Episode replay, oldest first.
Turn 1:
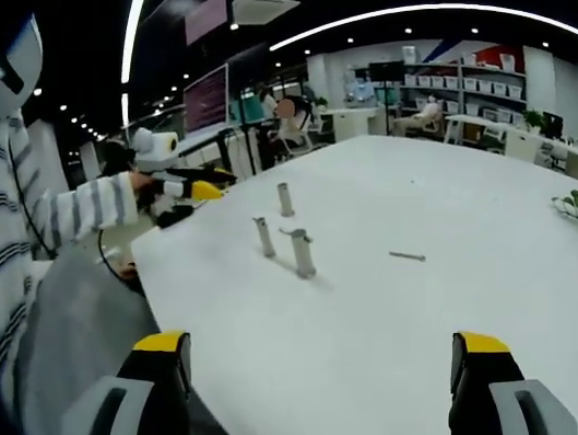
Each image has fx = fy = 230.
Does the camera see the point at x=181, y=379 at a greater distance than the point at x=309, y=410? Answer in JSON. {"value": false}
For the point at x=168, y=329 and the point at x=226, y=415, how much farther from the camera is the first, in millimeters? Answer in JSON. {"value_mm": 105}
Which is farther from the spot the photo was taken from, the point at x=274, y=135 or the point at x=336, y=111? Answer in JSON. {"value": "point at x=336, y=111"}
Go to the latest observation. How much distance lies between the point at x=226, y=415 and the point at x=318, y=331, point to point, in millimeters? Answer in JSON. {"value_mm": 131}
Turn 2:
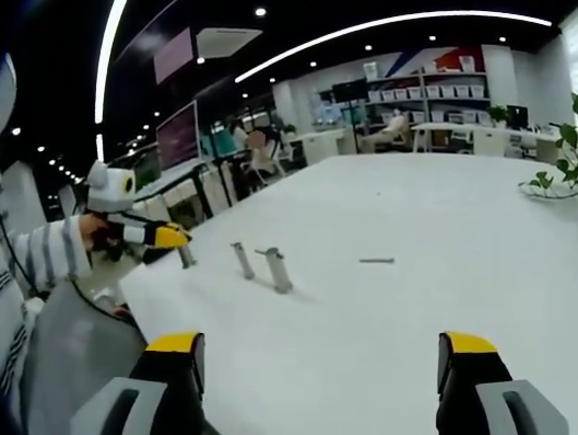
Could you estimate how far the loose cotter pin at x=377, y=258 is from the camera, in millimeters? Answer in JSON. {"value_mm": 327}
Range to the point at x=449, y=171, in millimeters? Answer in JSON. {"value_mm": 628}
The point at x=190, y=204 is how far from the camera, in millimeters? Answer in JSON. {"value_mm": 2533}
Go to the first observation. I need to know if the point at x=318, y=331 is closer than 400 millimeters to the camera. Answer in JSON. {"value": true}
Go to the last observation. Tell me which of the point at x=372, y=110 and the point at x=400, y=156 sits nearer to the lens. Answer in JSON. {"value": "point at x=400, y=156"}
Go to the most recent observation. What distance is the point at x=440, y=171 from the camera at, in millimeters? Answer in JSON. {"value_mm": 647}
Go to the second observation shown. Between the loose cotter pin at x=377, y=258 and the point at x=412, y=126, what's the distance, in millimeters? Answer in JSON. {"value_mm": 5160}
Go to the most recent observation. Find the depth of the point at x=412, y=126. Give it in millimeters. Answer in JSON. {"value_mm": 4303}
